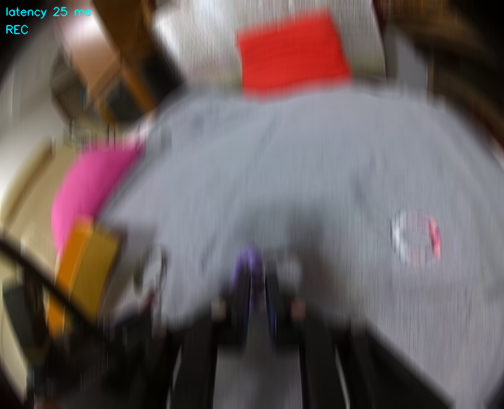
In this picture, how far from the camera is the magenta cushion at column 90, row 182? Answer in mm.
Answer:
~365 mm.
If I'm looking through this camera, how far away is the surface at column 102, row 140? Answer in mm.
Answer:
~710 mm.
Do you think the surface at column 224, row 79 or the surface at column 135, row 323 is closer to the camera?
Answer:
The surface at column 135, row 323.
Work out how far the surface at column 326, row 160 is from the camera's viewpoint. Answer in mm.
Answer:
~221 mm.
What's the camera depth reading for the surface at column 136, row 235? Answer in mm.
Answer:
~288 mm.
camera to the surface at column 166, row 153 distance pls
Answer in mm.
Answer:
~456 mm.
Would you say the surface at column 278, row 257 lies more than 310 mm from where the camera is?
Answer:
No.
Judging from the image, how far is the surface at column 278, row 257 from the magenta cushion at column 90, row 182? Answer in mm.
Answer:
~510 mm.
